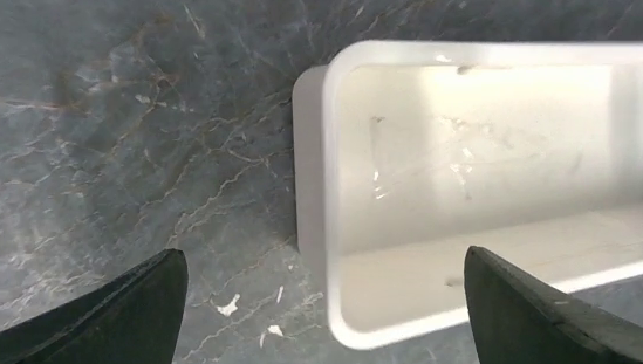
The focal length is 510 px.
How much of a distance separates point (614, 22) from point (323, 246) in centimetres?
20.9

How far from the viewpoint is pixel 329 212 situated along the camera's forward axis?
155mm

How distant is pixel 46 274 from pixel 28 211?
25 mm

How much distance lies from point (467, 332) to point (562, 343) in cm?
19.4

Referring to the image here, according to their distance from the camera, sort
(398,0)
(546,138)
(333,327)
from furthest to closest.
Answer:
(546,138), (398,0), (333,327)

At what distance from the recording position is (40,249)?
18.4cm

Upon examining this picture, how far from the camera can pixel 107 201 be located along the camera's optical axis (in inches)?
7.44

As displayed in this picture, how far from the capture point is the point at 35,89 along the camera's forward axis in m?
0.173

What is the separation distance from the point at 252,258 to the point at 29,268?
83mm

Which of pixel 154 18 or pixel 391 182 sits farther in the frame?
pixel 391 182

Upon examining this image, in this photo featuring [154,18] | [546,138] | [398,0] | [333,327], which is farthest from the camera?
[546,138]

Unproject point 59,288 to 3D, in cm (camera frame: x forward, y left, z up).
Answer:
(18.9, 9.8, -4.0)

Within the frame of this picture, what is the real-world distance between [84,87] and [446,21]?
0.150 m

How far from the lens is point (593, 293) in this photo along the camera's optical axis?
11.79 inches

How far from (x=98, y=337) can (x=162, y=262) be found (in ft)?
0.128

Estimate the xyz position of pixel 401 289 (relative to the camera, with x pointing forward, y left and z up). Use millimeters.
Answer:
(196, -31, -42)

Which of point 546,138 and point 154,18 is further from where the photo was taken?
point 546,138

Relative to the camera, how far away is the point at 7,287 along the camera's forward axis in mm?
182

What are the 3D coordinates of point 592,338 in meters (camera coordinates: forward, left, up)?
(0.080, -0.044, -0.025)

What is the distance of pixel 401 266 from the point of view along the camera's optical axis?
0.715 ft

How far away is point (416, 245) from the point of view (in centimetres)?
23.7

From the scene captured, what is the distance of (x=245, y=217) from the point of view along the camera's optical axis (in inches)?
8.26

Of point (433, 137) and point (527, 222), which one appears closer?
point (433, 137)
